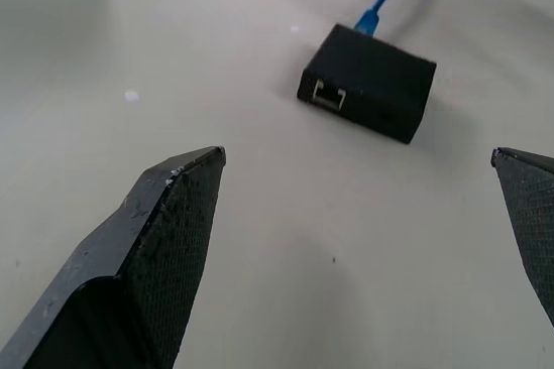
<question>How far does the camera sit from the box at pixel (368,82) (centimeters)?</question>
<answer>Approx. 17.8 centimeters</answer>
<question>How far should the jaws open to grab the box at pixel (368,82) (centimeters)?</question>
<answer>Approx. 5.5 centimeters</answer>
